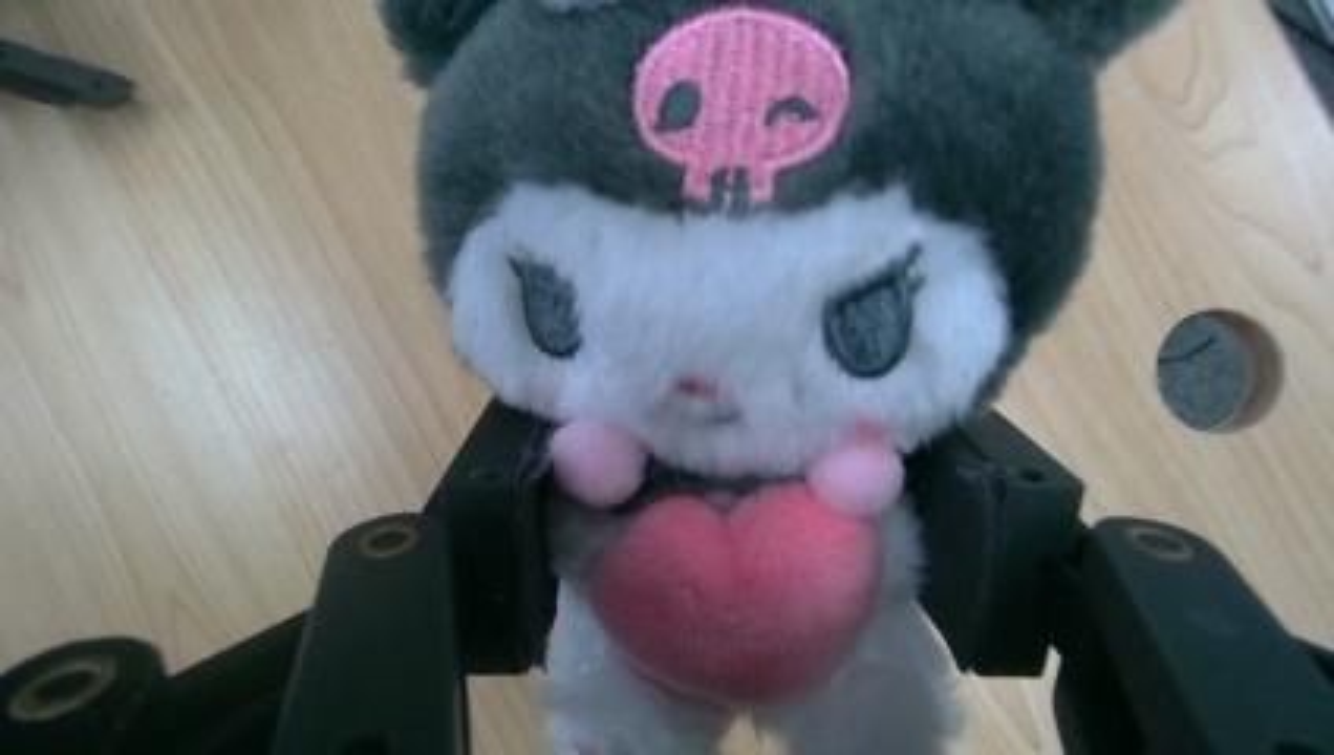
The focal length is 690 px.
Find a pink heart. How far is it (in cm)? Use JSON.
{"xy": [734, 592], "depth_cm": 7.3}
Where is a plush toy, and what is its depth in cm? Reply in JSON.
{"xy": [762, 193], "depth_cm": 6.6}
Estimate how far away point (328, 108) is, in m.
0.28
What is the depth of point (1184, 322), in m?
0.27
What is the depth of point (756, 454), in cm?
7.7
